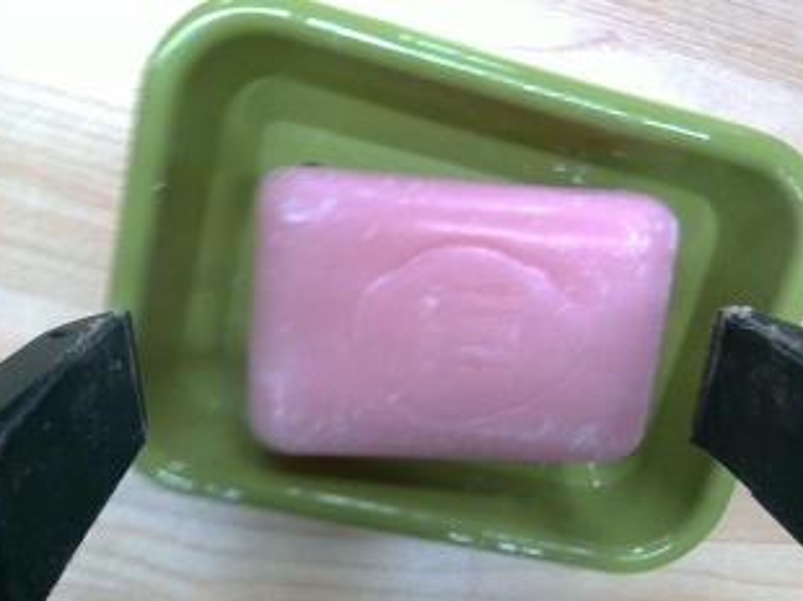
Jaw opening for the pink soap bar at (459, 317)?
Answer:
around 0.048 m
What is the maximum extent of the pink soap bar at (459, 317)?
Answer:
around 0.071 m
